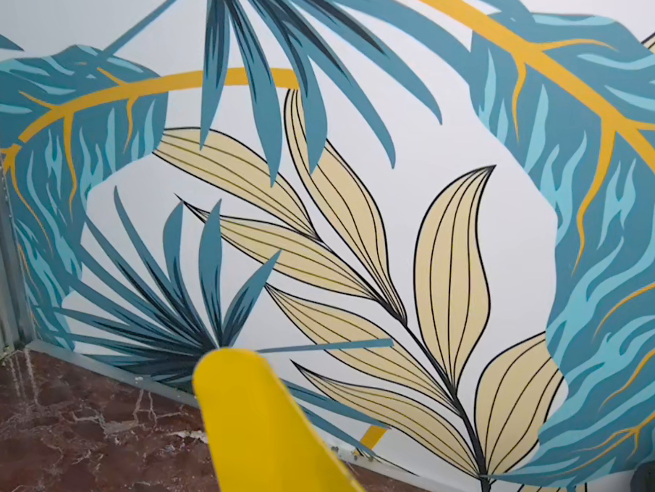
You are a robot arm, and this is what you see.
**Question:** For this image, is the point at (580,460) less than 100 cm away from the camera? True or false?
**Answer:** true

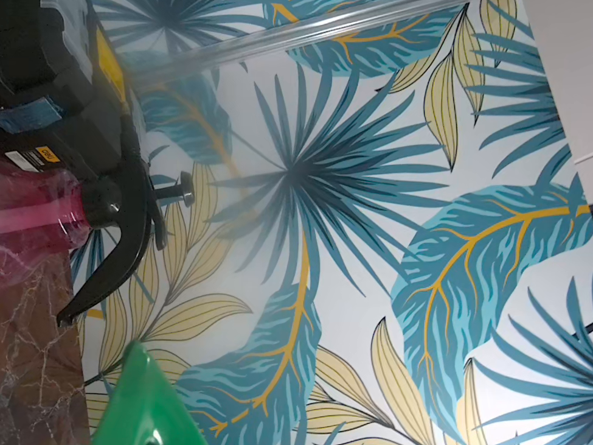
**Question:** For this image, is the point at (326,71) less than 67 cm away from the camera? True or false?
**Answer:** false

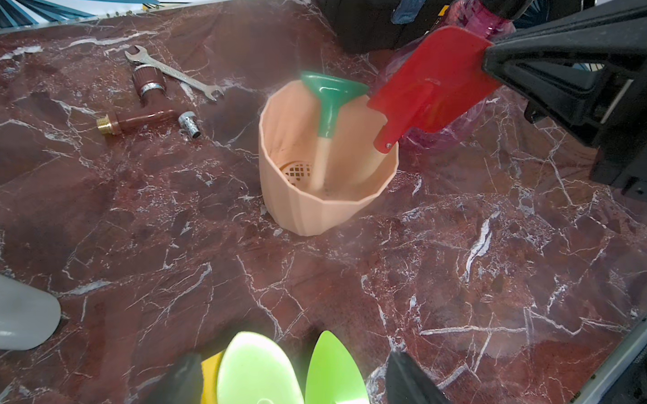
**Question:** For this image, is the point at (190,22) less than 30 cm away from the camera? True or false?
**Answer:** false

